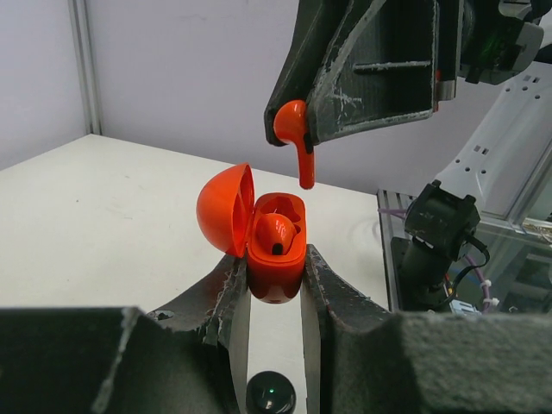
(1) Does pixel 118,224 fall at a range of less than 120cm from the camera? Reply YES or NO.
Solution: YES
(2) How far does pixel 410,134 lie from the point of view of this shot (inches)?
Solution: 28.3
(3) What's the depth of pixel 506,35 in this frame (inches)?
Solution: 9.3
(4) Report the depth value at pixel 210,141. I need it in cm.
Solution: 81.3
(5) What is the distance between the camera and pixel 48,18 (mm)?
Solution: 665
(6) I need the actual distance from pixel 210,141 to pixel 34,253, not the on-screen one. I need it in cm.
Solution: 45.9
